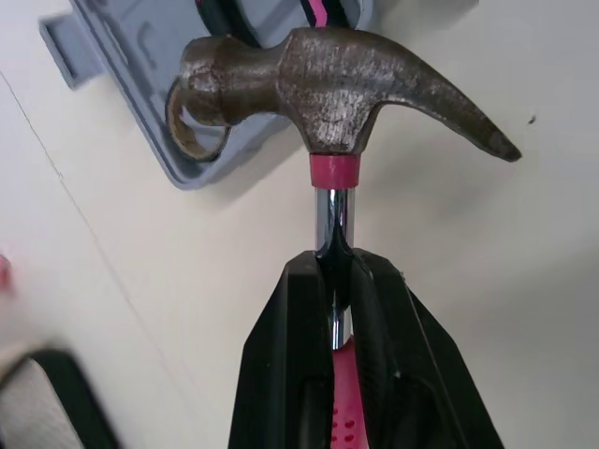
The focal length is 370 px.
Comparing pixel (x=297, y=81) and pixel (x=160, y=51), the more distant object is pixel (x=160, y=51).
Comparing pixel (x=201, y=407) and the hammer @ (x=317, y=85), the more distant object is pixel (x=201, y=407).
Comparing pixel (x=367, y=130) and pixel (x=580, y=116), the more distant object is pixel (x=580, y=116).
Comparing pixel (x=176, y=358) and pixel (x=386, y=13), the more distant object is pixel (x=176, y=358).
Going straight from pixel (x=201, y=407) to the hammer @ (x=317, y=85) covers 22.0 cm.
